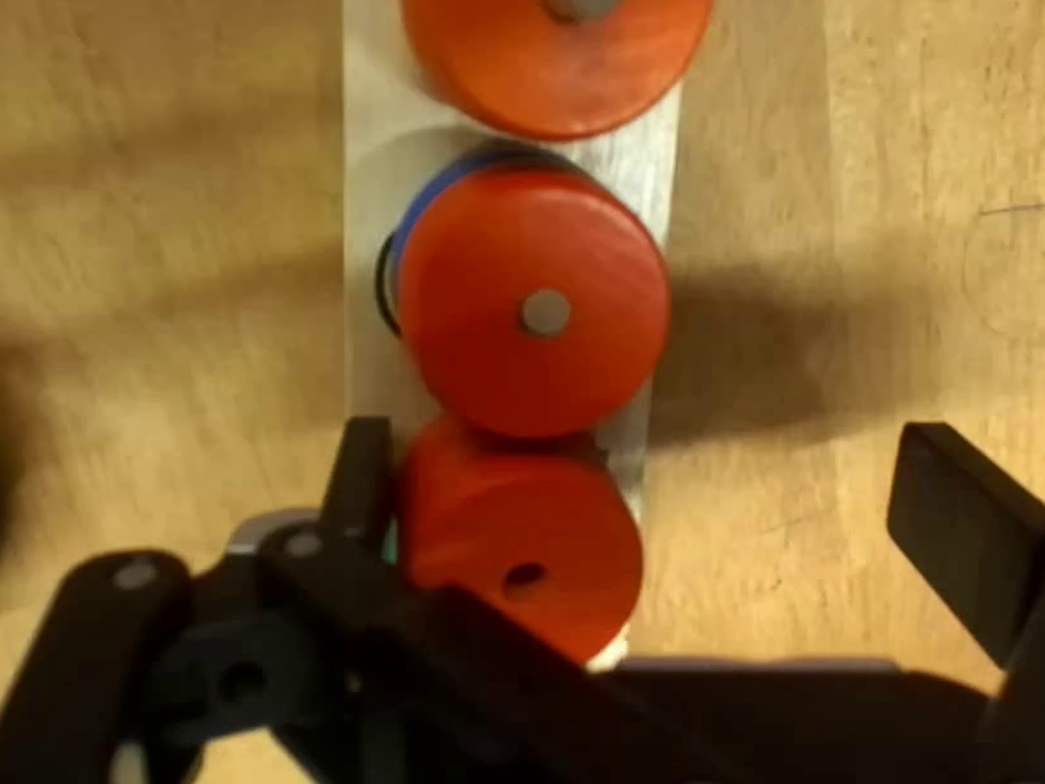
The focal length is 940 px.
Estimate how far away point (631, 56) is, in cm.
11.9
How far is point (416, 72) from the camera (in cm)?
14.3
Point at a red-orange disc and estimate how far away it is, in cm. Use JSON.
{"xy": [514, 517], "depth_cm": 13.8}
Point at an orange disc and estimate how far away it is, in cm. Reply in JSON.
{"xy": [554, 78], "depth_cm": 11.9}
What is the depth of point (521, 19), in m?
0.12
